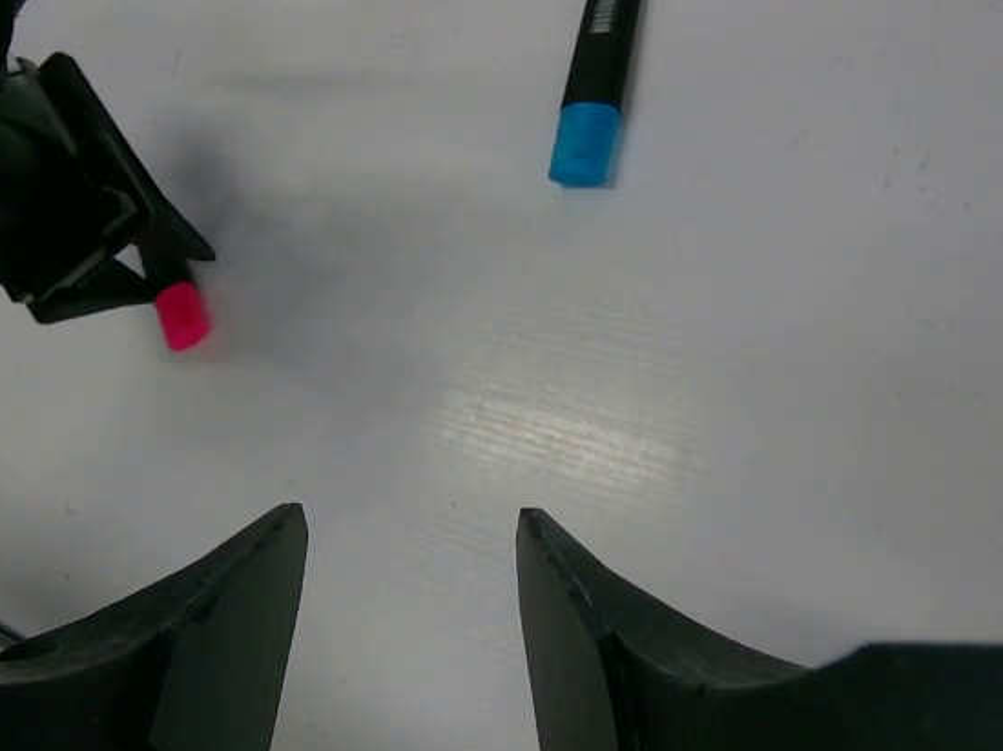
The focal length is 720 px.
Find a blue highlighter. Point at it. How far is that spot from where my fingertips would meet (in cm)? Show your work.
Where the fingertips would meet: at (407, 522), depth ≈ 14.9 cm
Blue highlighter: at (588, 124), depth ≈ 31.3 cm
Ahead = object depth - fingertip depth = 31.3 - 14.9 = 16.4 cm
Right of the fingertips ≈ 7.3 cm
Down from the fingertips ≈ -15.4 cm
Straight-line distance = √(ahead² + right² + down²) = √(16.4² + 7.3² + (-15.4)²) = 23.7 cm
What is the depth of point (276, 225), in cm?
40.1
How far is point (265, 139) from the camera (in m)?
0.41
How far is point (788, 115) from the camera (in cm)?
29.2
